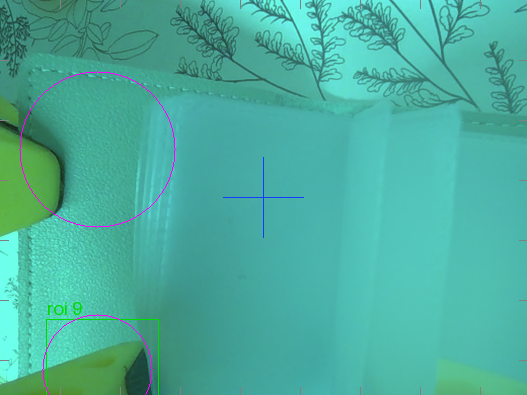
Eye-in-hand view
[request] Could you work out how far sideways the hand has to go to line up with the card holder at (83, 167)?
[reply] My estimate is 3.8 centimeters left.
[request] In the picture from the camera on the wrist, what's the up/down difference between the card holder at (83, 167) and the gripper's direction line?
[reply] Jog 4.2 centimeters up.
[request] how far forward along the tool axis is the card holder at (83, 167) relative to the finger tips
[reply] It's 1.7 centimeters.
